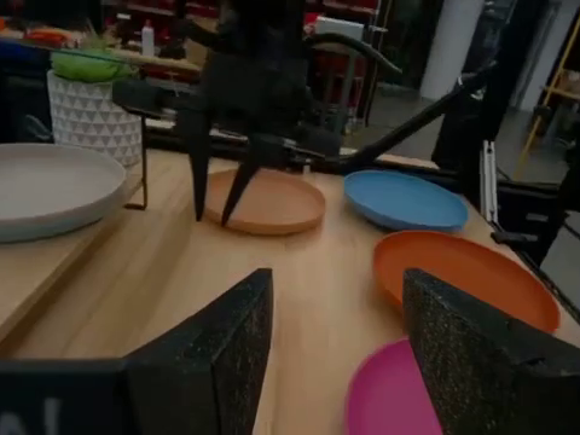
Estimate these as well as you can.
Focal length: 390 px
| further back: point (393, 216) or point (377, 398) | Point (393, 216) |
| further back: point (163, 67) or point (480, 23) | Point (480, 23) |
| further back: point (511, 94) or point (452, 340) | Point (511, 94) |
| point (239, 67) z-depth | 299 mm |
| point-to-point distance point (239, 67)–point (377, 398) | 275 mm |
